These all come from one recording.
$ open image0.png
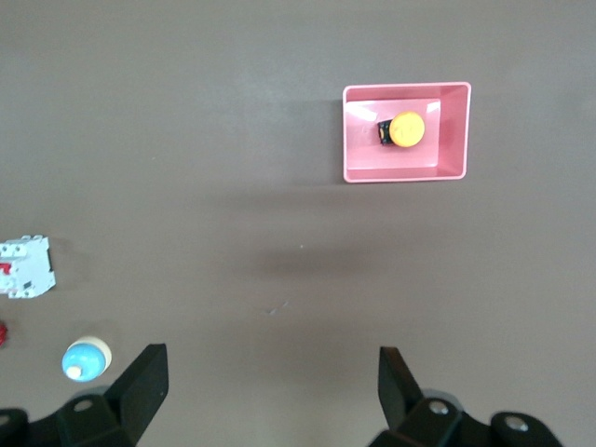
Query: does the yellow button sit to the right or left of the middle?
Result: Right.
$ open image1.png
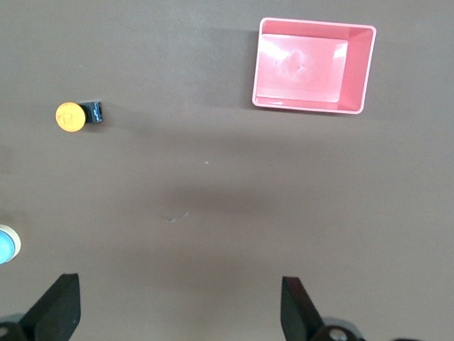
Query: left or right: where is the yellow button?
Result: Left.
